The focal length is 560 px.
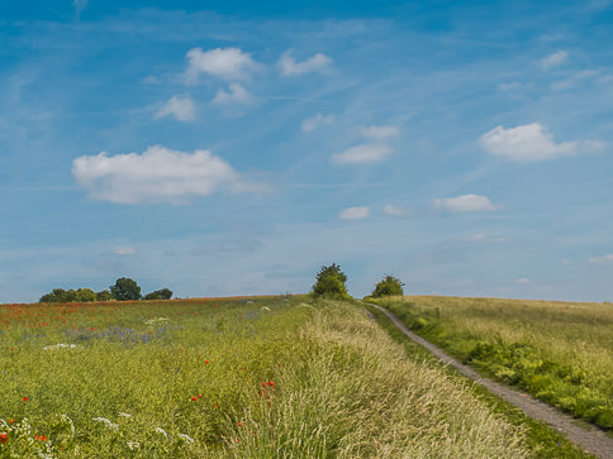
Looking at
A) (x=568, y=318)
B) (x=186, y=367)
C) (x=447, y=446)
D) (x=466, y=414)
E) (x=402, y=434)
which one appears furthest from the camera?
(x=568, y=318)

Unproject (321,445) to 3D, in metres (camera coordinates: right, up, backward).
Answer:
(0.11, -2.50, -6.48)

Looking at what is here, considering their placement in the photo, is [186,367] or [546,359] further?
[546,359]

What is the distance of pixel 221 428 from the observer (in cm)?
728

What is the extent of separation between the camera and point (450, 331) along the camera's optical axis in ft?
93.6

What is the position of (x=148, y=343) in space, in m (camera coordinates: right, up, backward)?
(-4.12, -2.99, -13.80)

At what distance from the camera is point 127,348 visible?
12493 mm

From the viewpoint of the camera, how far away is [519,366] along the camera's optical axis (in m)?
18.4

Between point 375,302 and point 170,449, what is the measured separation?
65.5 meters

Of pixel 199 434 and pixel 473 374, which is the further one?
pixel 473 374

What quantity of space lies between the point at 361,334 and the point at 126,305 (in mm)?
24424

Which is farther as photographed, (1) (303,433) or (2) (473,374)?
(2) (473,374)

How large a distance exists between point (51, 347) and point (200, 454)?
812cm

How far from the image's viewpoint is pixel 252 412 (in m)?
7.35

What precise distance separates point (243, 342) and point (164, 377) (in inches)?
194

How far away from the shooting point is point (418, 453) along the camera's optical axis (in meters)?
5.75

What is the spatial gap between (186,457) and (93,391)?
8.34 ft

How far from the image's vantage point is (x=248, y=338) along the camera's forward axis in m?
15.4

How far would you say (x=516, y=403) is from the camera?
47.9ft

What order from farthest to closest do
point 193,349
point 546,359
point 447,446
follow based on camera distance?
point 546,359 > point 193,349 > point 447,446

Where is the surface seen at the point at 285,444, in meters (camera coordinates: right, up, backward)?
(-0.28, -2.41, -6.20)

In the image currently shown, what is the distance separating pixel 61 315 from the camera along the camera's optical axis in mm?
26519

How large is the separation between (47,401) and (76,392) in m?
0.44
